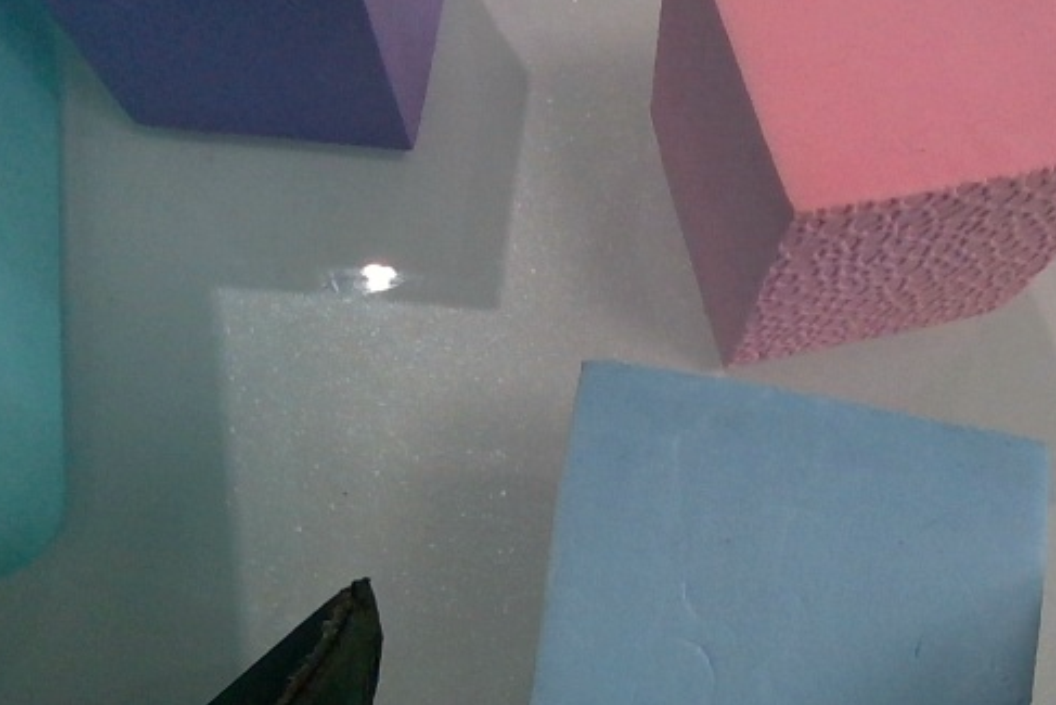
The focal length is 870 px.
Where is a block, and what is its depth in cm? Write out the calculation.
Pixel: (773, 641)
Edges: (542, 629), (1033, 660)
Size in pixels = sqrt((1033 - 542)^2 + (660 - 629)^2) = 492 px
True size ≈ 5.5 cm
Distance from the camera = focal length * true size / size in pixels = 870 * 5.5 / 492 = 9.7 cm
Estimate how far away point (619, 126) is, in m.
0.20
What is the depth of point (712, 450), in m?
0.10
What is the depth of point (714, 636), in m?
0.10
